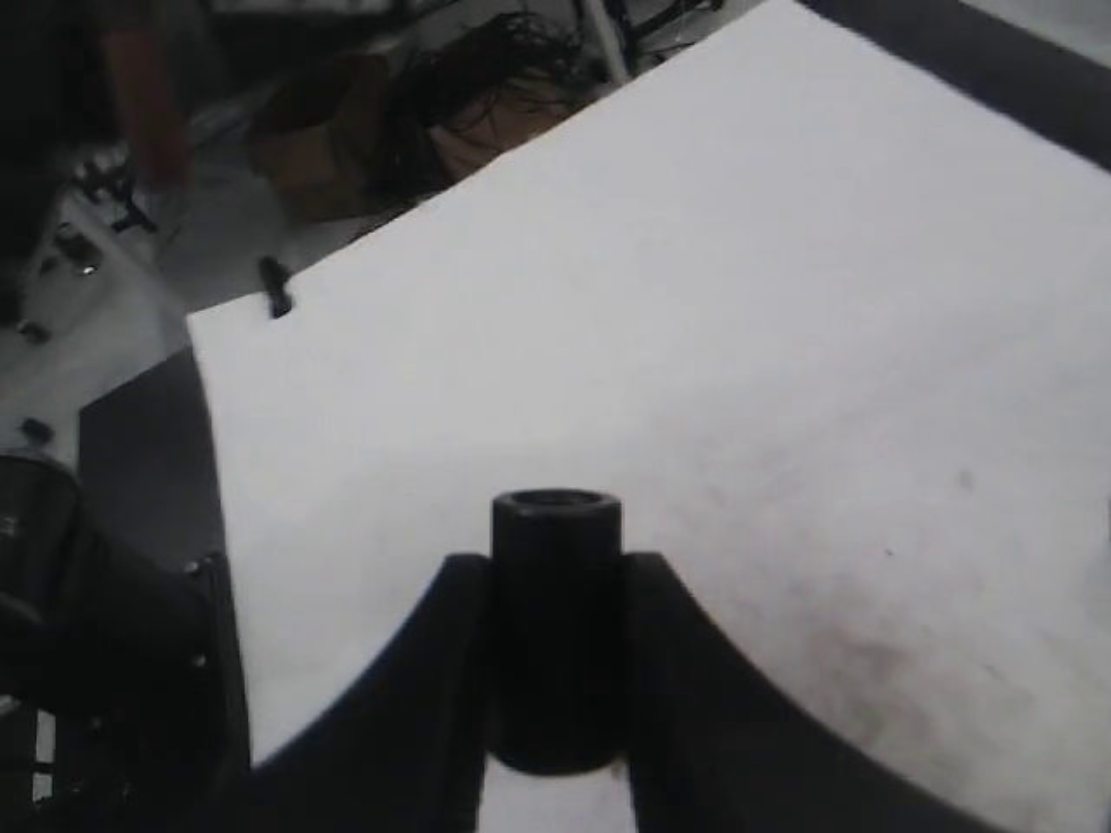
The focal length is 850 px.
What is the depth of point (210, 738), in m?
0.486
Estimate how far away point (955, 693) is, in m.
0.363
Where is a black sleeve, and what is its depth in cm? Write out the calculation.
Location: (556, 537)
Edge pixels: (558, 490), (558, 774)
Size in the image = 774 - 490 = 284 px
Actual size ≈ 3.5 cm
Depth = focal length * actual size / size in the image = 850 * 3.5 / 284 = 10.5 cm
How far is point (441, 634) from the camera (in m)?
0.092
